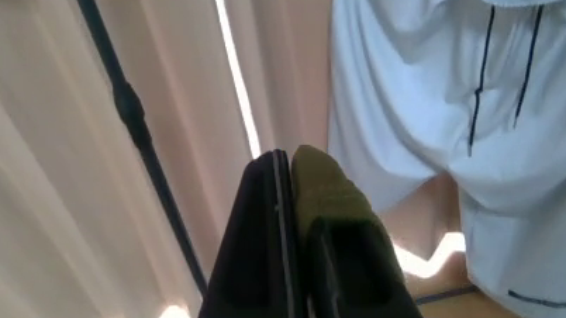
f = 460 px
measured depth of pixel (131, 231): 110.8 centimeters.
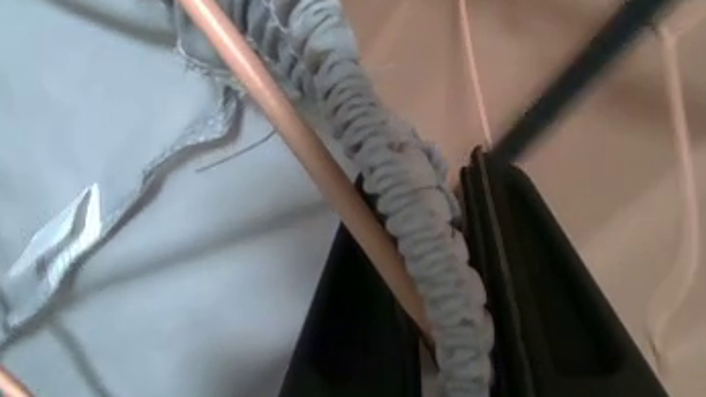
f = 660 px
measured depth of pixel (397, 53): 59.6 centimeters.
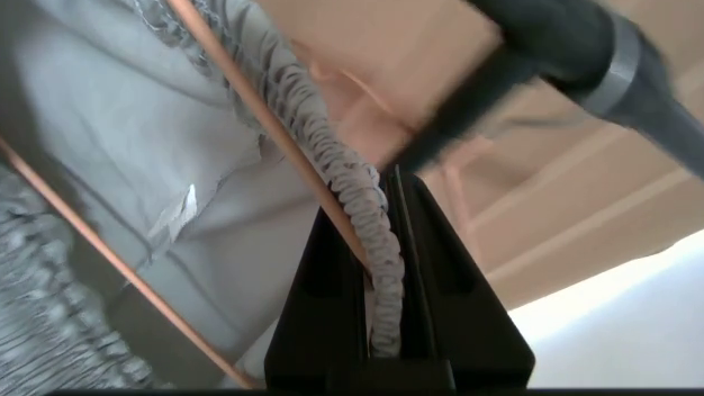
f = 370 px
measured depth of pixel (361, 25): 31.1 centimeters.
